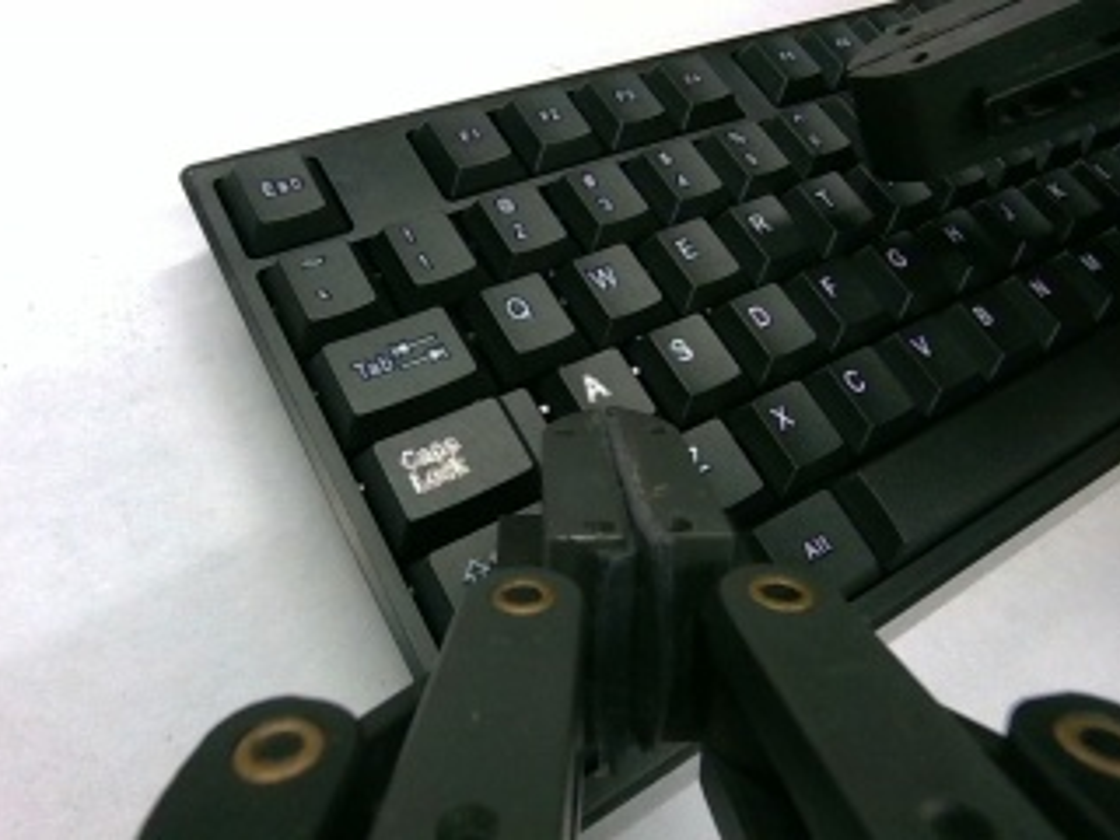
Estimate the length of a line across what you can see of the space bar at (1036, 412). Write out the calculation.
True span ≈ 1.6 cm
Edges: (1018, 383), (1065, 457)
Span in pixels = sqrt((1065 - 1018)^2 + (457 - 383)^2) = 88 px
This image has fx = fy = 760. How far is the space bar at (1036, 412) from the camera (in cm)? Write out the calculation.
Distance from the camera = focal length * true span / span in pixels = 760 * 1.6 / 88 = 13.8 cm
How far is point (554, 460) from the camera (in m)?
0.086
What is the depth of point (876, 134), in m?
0.138
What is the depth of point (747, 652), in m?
0.062
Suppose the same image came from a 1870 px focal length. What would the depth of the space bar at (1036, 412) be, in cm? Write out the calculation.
Distance from the camera = focal length * true span / span in pixels = 1870 * 1.6 / 88 = 34.0 cm
